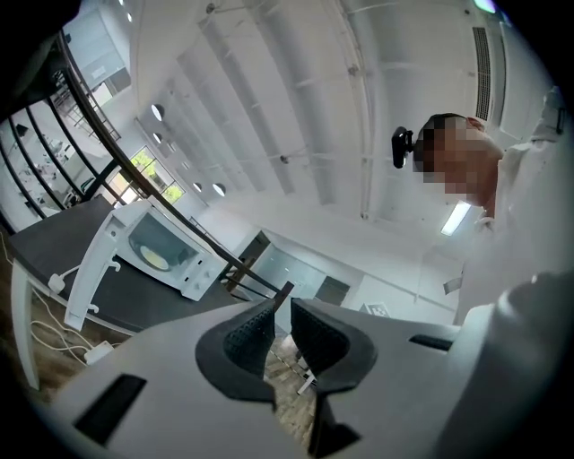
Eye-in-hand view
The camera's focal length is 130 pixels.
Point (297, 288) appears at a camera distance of 15.8ft.
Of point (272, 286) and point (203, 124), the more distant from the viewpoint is point (203, 124).
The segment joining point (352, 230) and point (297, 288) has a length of 9.7ft.
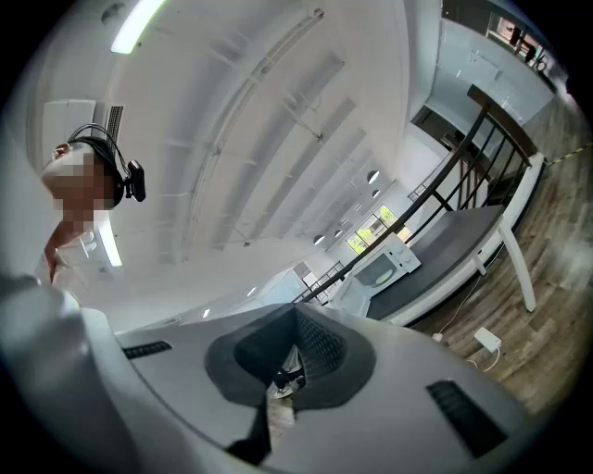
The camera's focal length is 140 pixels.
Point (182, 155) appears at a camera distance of 5.5ft.
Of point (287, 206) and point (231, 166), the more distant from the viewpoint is point (287, 206).
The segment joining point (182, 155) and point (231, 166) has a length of 3.3ft.
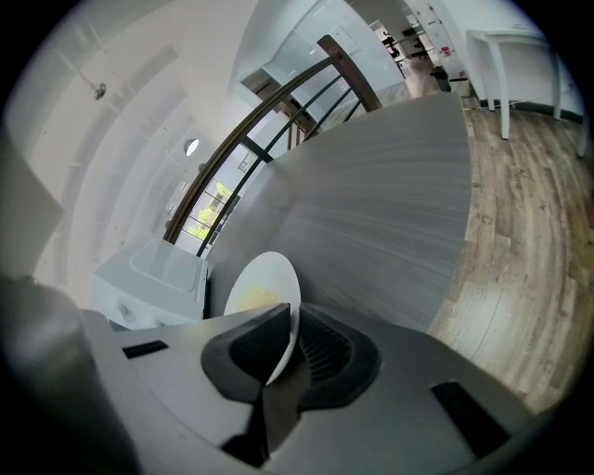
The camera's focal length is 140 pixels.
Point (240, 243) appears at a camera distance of 1.1ft.
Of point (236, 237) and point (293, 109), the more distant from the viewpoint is point (293, 109).
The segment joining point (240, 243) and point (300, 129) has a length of 10.2ft.
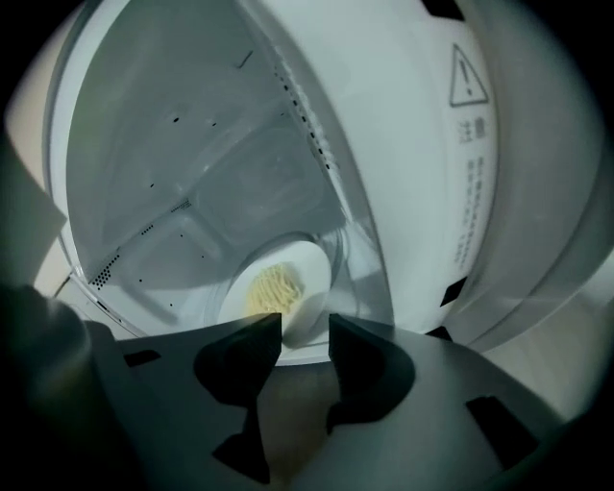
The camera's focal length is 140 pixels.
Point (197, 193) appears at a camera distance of 0.9ft.
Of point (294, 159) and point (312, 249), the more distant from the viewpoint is point (294, 159).
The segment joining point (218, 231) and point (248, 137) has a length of 0.8ft.
